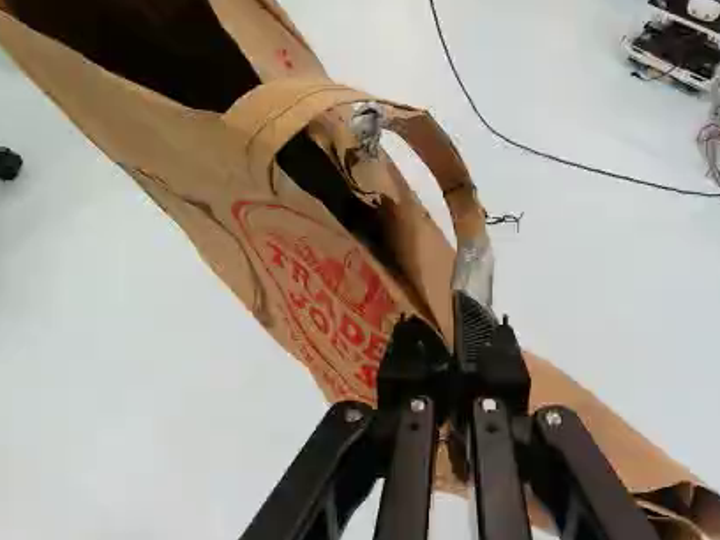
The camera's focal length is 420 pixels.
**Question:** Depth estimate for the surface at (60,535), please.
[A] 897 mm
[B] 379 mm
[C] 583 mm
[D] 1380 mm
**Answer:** A

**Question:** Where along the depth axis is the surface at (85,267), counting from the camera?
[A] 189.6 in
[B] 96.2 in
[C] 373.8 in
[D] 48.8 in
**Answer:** D

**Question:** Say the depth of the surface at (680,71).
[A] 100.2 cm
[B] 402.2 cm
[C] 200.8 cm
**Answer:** C

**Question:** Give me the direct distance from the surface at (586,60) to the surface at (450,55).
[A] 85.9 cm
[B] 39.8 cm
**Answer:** A

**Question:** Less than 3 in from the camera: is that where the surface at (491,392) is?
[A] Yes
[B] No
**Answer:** B

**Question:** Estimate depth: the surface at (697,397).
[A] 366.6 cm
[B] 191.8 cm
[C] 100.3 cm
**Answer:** C

